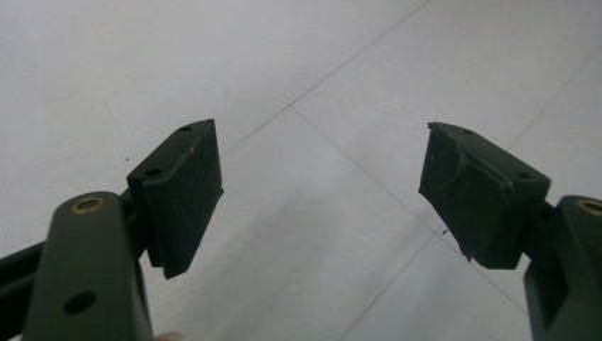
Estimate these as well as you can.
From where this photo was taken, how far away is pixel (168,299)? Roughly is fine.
Approximately 12cm
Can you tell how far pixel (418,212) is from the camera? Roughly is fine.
Approximately 14cm
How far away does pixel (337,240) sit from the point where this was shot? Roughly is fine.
Approximately 13cm
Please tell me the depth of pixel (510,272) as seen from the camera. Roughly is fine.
Approximately 12cm
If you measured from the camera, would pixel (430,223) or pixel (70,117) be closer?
Pixel (430,223)
